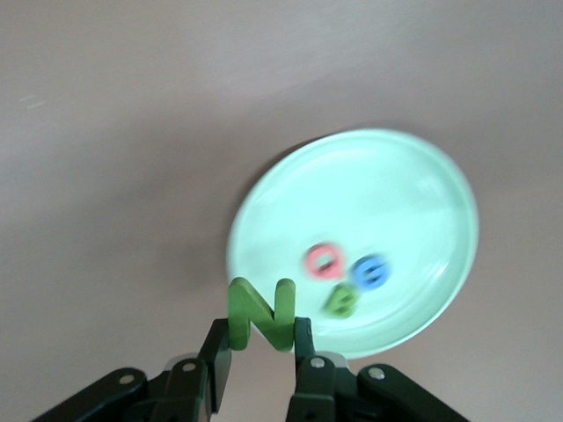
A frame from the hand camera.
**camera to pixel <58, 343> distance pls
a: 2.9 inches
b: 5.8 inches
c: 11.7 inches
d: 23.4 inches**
c

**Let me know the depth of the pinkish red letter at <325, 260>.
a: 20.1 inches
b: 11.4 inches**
b

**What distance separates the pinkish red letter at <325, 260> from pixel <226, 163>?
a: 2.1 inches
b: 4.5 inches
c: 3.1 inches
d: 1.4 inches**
b

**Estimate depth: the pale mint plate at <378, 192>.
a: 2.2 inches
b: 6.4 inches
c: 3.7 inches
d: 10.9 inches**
d

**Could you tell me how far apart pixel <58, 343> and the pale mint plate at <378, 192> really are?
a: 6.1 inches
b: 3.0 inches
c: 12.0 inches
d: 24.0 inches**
c

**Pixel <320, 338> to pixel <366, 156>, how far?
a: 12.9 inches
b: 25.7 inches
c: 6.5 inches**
c

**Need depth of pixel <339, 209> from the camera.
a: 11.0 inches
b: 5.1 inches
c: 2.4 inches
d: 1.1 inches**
a

